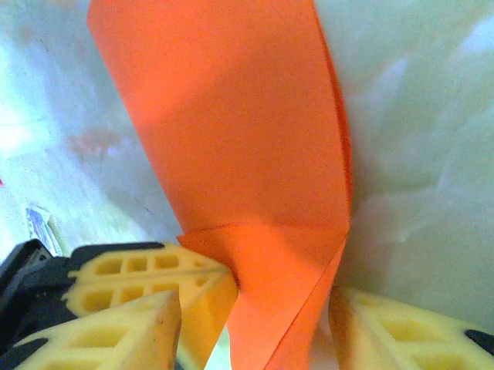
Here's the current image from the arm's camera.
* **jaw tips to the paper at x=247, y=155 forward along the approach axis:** 0.029 meters
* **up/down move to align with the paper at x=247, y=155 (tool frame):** up 0.038 meters
